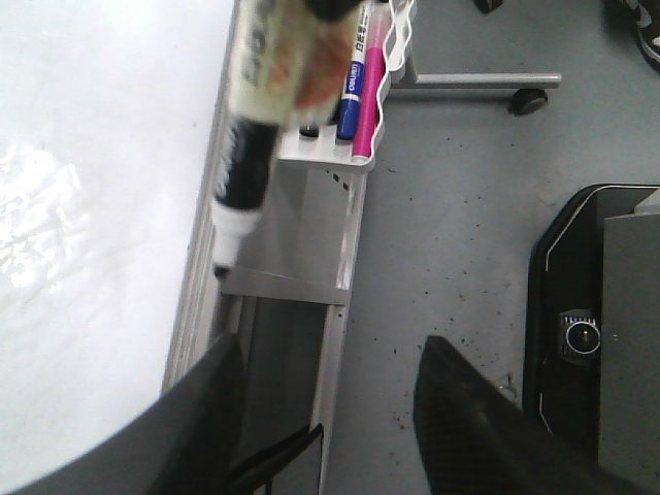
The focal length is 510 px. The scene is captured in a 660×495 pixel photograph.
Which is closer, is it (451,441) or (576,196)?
(451,441)

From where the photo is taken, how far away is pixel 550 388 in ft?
2.778

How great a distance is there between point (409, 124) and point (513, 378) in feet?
1.828

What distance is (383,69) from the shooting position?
414 millimetres

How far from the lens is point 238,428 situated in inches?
4.28

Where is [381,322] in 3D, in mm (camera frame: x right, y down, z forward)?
(103, 195, 1037)

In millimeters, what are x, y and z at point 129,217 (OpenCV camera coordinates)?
(-91, -4, 231)

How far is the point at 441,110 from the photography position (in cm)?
109.8

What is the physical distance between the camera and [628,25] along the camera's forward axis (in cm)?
102.6

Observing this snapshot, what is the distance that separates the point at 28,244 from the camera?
20.8 centimetres

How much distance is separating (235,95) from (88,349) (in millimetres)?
151

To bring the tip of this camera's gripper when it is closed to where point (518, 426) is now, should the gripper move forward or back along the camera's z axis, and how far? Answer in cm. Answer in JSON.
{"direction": "back", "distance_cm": 3.8}

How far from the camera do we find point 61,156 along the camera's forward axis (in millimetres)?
216

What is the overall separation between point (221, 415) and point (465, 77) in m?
1.021

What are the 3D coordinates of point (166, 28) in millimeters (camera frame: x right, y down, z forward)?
(-78, -94, 244)

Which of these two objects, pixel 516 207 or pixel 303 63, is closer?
pixel 303 63

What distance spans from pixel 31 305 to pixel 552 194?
981mm

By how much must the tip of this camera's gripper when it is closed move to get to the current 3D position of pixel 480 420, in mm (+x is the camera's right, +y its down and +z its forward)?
(24, -3, -37)

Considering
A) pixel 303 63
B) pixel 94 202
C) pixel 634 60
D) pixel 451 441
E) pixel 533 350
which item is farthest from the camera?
pixel 634 60

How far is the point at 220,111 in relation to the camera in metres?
0.257

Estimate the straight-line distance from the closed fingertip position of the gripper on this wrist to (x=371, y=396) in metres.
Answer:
0.950

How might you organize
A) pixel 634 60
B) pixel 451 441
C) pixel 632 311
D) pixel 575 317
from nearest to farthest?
pixel 451 441
pixel 632 311
pixel 575 317
pixel 634 60

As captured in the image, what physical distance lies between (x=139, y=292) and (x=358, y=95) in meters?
0.247

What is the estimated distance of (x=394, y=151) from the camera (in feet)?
3.641

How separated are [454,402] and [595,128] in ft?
3.528

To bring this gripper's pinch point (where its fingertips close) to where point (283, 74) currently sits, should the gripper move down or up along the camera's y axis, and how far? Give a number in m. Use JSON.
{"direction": "up", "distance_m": 0.067}

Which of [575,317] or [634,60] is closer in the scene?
[575,317]
